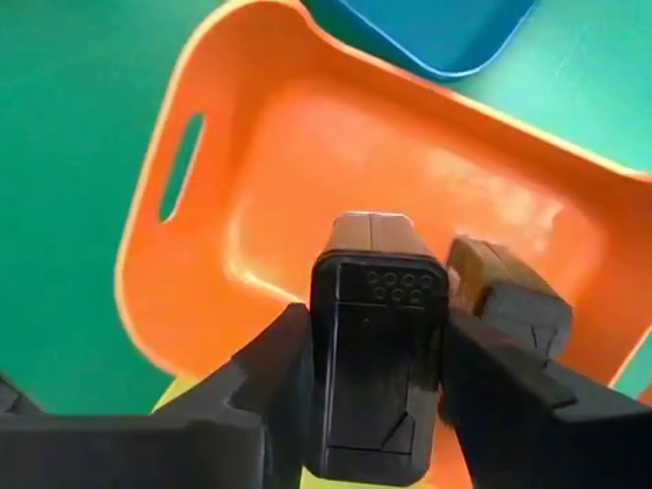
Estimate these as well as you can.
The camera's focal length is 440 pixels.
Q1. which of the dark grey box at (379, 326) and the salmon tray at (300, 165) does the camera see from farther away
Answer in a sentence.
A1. The salmon tray is the more distant one.

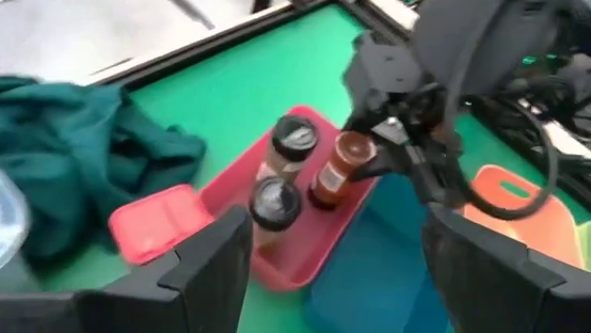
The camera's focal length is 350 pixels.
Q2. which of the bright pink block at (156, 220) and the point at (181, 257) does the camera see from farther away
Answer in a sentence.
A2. The bright pink block at (156, 220) is the more distant one.

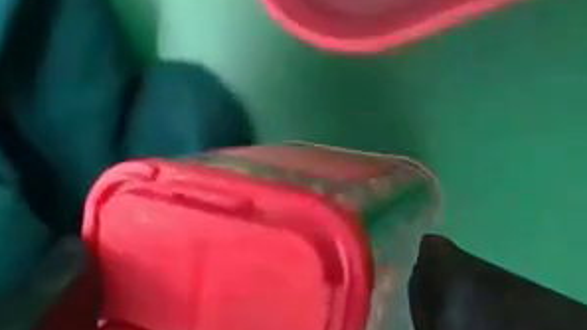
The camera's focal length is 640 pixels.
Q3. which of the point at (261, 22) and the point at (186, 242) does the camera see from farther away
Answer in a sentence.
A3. The point at (261, 22) is the more distant one.

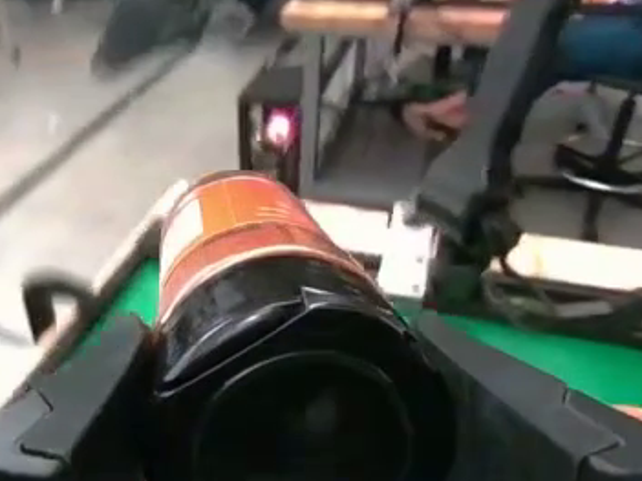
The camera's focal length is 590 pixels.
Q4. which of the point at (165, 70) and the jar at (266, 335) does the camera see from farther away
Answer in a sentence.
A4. The point at (165, 70) is the more distant one.

